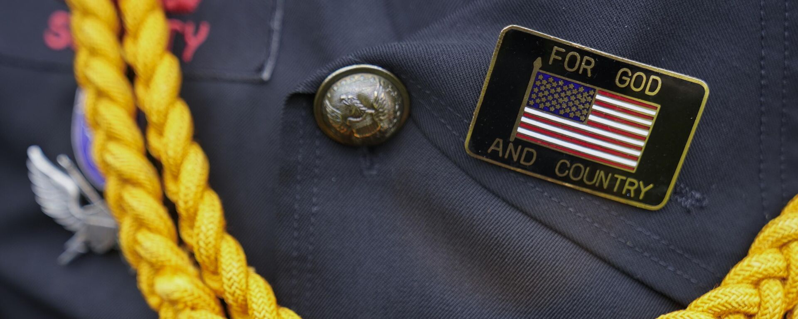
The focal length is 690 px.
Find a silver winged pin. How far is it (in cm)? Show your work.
Position in the image: (70, 205)
Opposite edges: (30, 146), (104, 252)
Span in the image = √((104 − 30)² + (252 − 146)²) = 129 px
Real span ≈ 2.5 cm
Depth = focal length × real span ÷ span in the image = 690 × 2.5 ÷ 129 = 13.4 cm
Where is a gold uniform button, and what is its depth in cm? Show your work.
Position in the image: (361, 105)
Opposite edges: (314, 109), (409, 102)
Span in the image = √((409 − 314)² + (109 − 102)²) = 95 px
Real span ≈ 1.6 cm
Depth = focal length × real span ÷ span in the image = 690 × 1.6 ÷ 95 = 11.6 cm
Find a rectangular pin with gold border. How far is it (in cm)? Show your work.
Position in the image: (585, 119)
Opposite edges: (482, 90), (688, 145)
Span in the image = √((688 − 482)² + (145 − 90)²) = 213 px
Real span ≈ 3.4 cm
Depth = focal length × real span ÷ span in the image = 690 × 3.4 ÷ 213 = 11.0 cm
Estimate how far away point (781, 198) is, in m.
0.115
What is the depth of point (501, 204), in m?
0.114
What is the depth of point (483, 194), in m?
0.115
